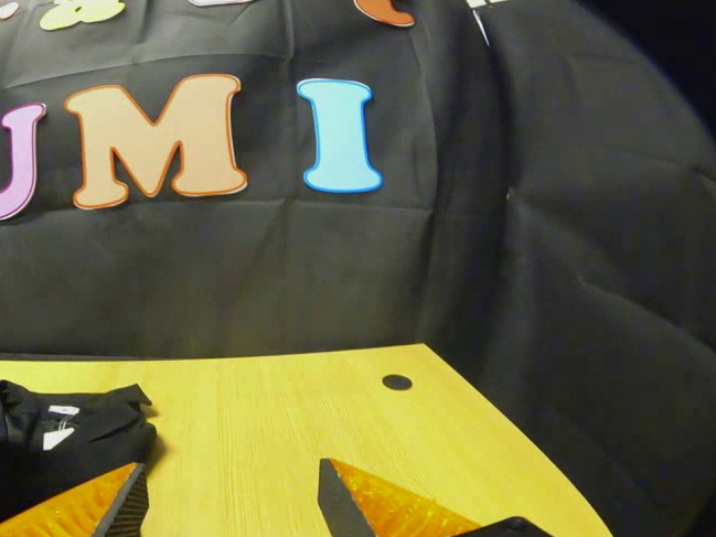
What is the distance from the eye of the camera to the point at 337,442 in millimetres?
413

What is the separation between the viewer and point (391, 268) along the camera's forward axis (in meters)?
0.80

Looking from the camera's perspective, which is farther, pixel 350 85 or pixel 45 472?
pixel 350 85

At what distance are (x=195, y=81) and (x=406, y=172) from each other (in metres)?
0.48

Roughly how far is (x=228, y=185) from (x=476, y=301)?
2.146 feet

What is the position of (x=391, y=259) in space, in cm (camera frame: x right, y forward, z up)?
(7.4, 79.8, 2.4)

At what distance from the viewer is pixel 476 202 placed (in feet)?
2.83

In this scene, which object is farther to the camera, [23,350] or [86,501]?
[23,350]

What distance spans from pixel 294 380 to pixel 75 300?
0.50 m

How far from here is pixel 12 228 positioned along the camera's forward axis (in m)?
0.51

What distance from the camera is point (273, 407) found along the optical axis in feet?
1.59

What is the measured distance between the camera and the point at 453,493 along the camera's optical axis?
0.33 metres

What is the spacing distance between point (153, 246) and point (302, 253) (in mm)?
299

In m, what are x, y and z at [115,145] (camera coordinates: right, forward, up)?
(-0.439, 0.576, 0.314)

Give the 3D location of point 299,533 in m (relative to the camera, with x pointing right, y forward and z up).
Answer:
(-0.030, 0.245, -0.266)

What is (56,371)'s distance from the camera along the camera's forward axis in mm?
487

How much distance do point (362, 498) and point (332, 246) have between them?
671 millimetres

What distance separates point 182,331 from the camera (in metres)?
0.67

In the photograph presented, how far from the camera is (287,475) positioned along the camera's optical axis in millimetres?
331

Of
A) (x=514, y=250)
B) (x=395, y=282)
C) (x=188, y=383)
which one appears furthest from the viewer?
(x=514, y=250)

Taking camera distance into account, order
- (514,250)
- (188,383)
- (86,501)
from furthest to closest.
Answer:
(514,250), (188,383), (86,501)

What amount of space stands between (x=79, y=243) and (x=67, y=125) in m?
0.31

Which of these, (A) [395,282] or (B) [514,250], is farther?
(B) [514,250]
